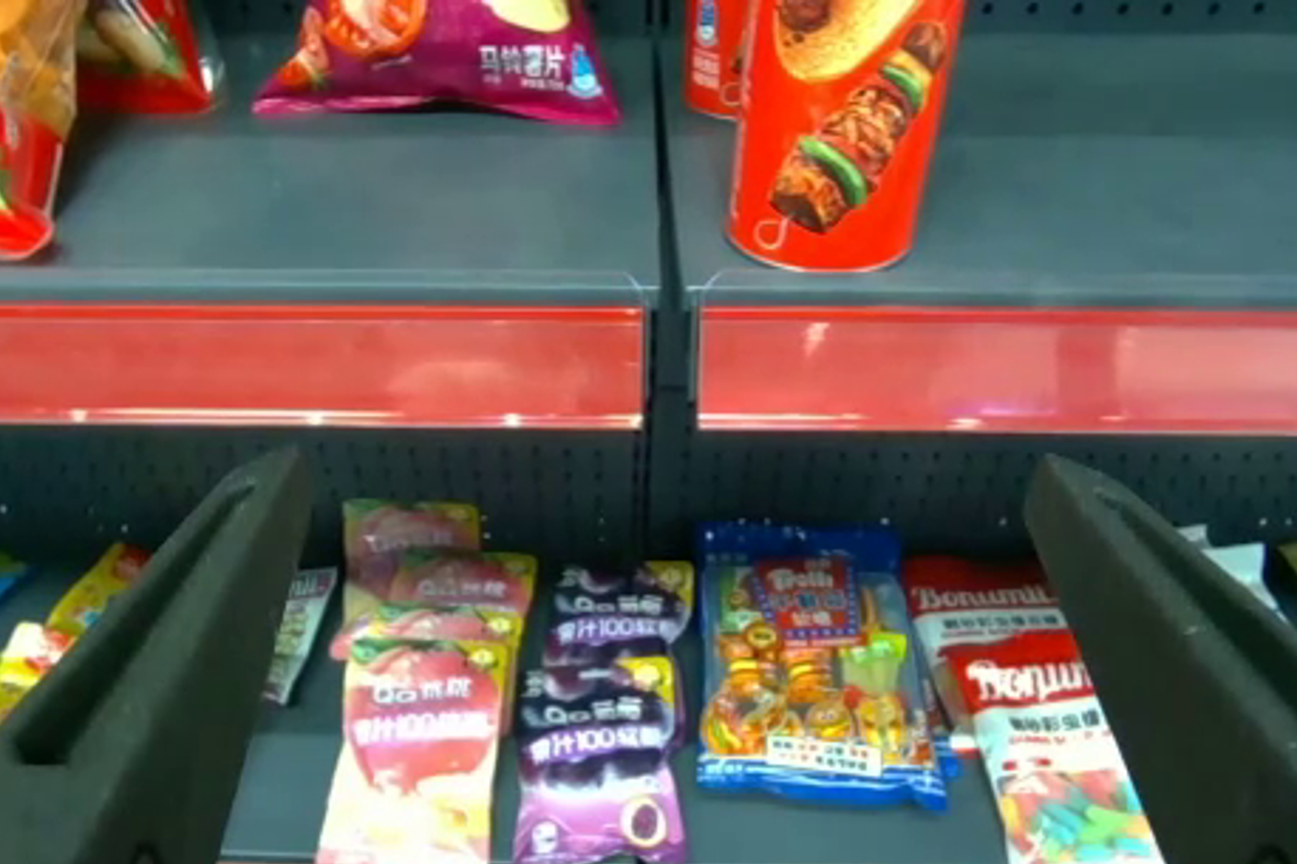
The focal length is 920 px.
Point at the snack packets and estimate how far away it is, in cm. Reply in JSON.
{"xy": [607, 735], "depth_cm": 63.4}
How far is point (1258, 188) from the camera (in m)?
0.348
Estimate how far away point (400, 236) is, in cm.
32.9
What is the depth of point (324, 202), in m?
0.355
